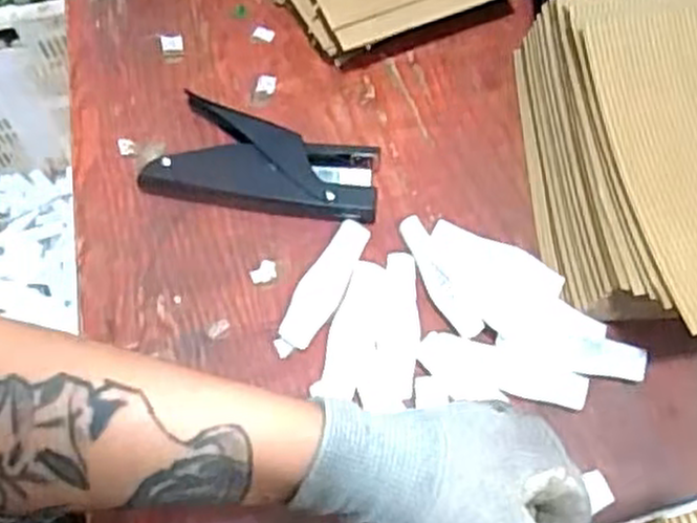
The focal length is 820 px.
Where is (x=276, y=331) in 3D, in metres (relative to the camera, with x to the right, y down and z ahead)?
(-0.045, 0.043, 0.511)

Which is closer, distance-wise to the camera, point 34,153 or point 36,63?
point 36,63

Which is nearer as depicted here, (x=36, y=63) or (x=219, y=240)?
(x=219, y=240)

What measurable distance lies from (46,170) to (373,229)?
1.10m

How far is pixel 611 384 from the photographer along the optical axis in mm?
504

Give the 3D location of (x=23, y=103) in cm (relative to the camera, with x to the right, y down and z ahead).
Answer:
(-52.7, -25.7, 134.2)

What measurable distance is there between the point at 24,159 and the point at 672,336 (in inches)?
49.00

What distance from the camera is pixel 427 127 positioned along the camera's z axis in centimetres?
57.3

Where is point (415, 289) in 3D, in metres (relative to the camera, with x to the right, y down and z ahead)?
(0.043, 0.018, 0.517)

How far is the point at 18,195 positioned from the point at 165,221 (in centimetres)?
106.2

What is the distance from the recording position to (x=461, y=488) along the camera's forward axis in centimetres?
32.6

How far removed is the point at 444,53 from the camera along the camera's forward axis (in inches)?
23.68

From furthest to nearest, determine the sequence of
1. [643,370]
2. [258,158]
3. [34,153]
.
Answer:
[34,153], [258,158], [643,370]

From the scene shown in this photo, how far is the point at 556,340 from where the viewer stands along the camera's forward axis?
1.626ft

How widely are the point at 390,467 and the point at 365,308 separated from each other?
0.631ft

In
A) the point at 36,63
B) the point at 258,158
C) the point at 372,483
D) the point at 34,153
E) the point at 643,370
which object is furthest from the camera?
the point at 34,153

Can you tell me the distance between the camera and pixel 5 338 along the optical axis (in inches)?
12.99

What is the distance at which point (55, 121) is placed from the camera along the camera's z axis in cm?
138.5

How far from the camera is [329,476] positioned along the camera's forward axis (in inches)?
12.71

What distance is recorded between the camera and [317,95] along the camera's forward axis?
59.0cm

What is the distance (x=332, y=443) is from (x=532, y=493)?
0.09m

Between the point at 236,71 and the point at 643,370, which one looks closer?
the point at 643,370

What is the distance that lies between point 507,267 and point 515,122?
0.406 ft
